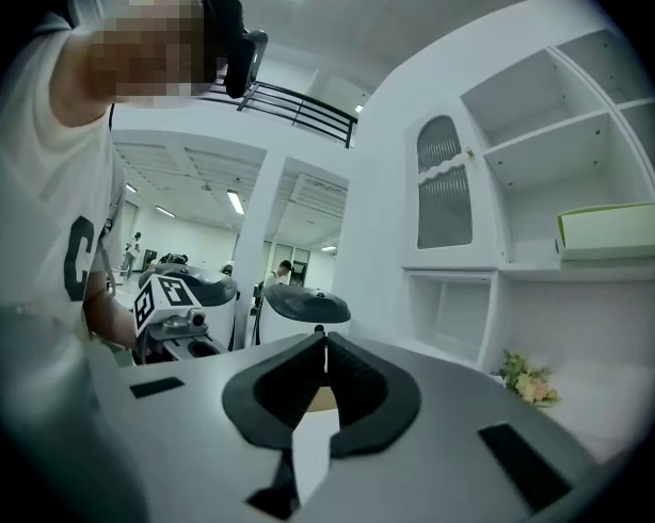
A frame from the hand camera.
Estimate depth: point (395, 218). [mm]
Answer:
The camera is 974 millimeters from point (395, 218).
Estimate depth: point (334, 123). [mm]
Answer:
The camera is 1935 millimeters from point (334, 123).
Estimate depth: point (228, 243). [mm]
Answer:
The camera is 4925 millimeters from point (228, 243).
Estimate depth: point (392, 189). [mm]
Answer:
The camera is 1042 millimeters from point (392, 189).
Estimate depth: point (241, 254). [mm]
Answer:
The camera is 1357 millimeters from point (241, 254).
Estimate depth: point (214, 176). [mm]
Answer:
The camera is 2344 millimeters from point (214, 176).
